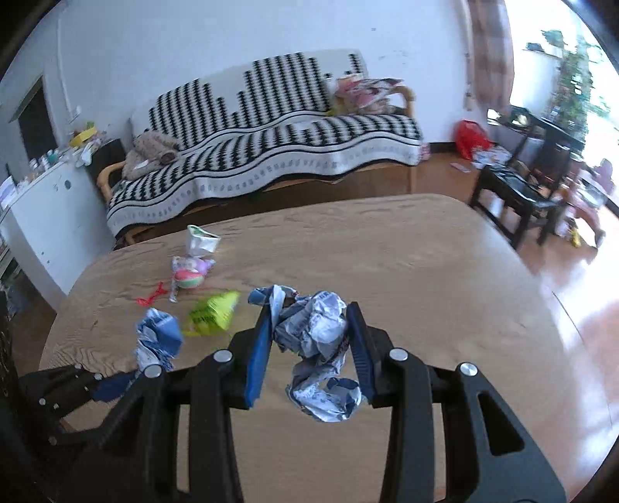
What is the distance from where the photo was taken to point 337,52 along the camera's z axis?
3.653ft

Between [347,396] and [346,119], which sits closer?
[347,396]

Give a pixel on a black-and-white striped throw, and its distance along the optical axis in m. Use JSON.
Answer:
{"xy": [278, 150], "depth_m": 0.921}

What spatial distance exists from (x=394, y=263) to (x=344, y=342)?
288mm

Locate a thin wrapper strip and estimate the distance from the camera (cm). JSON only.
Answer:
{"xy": [172, 290], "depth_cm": 39.6}

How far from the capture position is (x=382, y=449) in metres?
0.175

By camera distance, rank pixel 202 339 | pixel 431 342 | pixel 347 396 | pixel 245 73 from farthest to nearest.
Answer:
pixel 245 73 > pixel 202 339 > pixel 431 342 > pixel 347 396

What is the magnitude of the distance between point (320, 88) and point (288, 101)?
0.221 meters

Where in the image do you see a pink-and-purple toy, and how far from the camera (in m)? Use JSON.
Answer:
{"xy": [189, 272], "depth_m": 0.371}

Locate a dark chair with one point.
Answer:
(518, 197)

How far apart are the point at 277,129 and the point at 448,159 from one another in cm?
152.4

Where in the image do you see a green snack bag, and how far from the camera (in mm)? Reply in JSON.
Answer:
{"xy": [213, 317], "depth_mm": 286}

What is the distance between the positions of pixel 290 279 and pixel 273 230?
0.145m

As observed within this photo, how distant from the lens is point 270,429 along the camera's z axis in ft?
0.685

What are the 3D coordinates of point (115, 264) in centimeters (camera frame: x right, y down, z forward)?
(-55.9, 3.1, 50.7)

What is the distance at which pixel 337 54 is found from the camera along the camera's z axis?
1.120 meters

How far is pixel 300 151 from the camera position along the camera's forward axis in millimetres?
927

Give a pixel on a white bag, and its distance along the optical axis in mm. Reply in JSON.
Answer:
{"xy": [201, 242], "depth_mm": 418}

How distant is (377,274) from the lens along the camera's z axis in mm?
353

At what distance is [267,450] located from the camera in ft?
0.620

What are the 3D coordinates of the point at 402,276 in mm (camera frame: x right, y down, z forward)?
(140, 34, 344)

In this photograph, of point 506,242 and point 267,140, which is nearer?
point 506,242

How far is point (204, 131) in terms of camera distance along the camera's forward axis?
1.219 meters
